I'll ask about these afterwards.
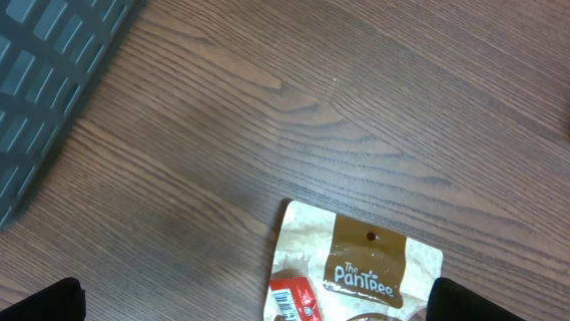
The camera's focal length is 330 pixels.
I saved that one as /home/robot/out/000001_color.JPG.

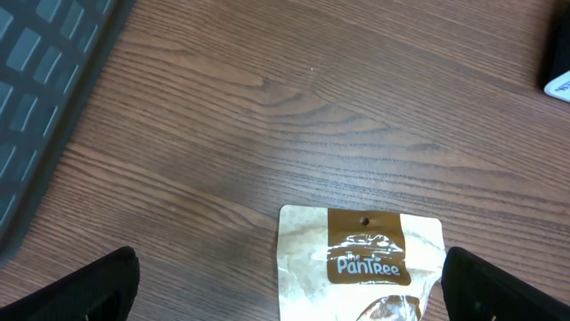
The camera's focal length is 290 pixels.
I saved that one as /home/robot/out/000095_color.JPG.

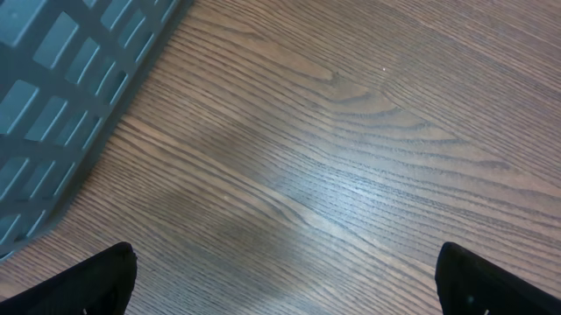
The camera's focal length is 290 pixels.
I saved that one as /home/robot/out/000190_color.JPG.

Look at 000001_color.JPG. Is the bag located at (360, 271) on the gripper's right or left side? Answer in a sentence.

Relative to my fingers, the bag located at (360, 271) is on my right.

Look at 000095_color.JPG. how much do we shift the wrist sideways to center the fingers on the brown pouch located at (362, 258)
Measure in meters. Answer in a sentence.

The lateral move that lines the hand up with the brown pouch located at (362, 258) is 0.066 m right.

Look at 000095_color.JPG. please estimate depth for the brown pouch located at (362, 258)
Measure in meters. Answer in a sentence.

The camera's distance to the brown pouch located at (362, 258) comes out to 0.246 m.

